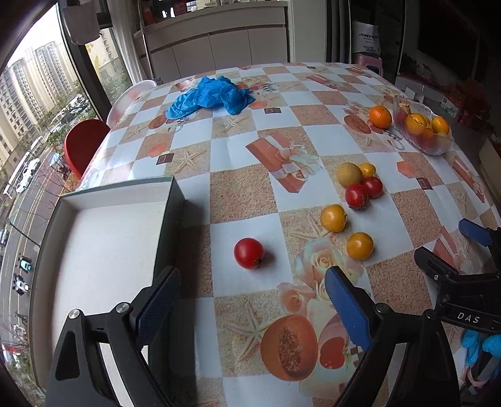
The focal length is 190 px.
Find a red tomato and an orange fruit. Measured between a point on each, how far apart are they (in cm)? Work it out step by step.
Red tomato: pixel (249, 252), depth ≈ 13.7 cm
Orange fruit: pixel (379, 116), depth ≈ 21.9 cm
Difference across the image ≈ 26.2 cm
Depth difference = 21.9 - 13.7 = 8.2 cm
Total distance = √(difference across the image² + depth difference²) = √(26.2² + 8.2²) = 27.5 cm
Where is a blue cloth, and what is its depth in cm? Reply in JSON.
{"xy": [211, 92], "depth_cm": 28.0}
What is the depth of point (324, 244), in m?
0.153
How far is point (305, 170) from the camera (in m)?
0.198
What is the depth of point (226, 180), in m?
0.201
